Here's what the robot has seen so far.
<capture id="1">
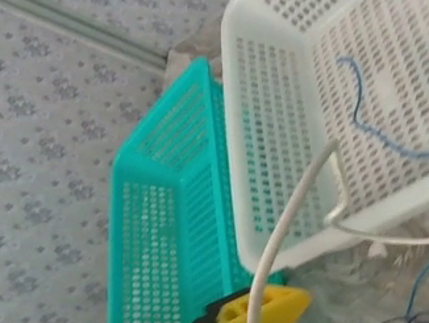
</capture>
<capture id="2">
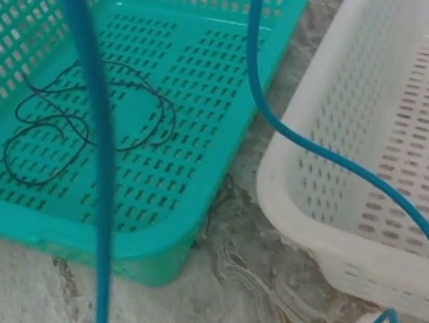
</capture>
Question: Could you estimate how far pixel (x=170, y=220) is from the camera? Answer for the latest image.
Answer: 227 millimeters.

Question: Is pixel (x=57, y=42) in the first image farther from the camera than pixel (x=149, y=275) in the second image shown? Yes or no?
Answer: Yes.

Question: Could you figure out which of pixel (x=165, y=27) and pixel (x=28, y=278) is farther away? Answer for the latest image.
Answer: Pixel (x=165, y=27).

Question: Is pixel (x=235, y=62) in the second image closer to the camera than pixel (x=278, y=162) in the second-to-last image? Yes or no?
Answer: Yes.

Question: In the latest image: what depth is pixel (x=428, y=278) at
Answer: 197 millimeters.

